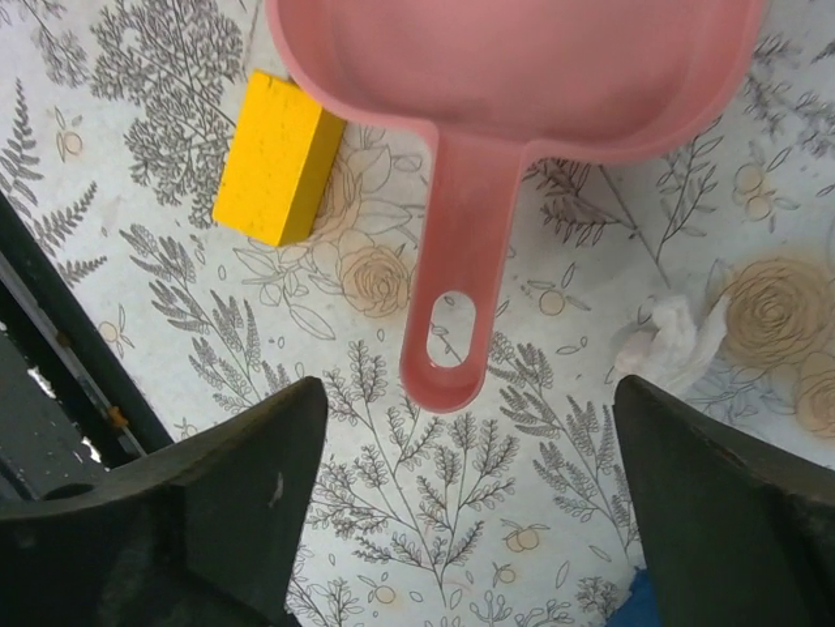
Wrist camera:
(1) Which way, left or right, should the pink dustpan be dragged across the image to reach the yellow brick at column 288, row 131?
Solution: Left
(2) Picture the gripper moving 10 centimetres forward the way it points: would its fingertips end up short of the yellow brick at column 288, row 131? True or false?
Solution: False
